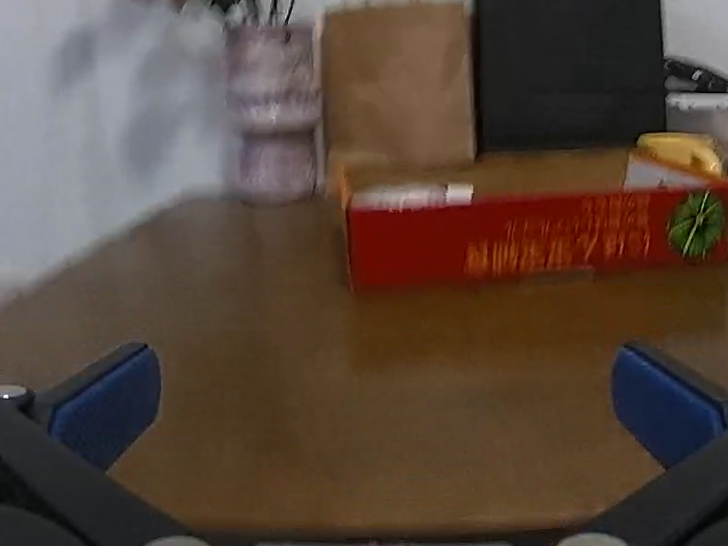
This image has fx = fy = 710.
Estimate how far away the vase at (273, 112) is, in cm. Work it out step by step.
Actual span ≈ 12.3 cm
Edge pixels: (229, 116), (320, 109)
Span in the image = √((320 - 229)² + (116 - 109)²) = 91 px
Depth = focal length · actual span / span in the image = 710 · 12.3 / 91 = 96.0 cm
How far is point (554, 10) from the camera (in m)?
0.897
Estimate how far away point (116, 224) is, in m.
1.090
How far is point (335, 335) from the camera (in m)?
0.458
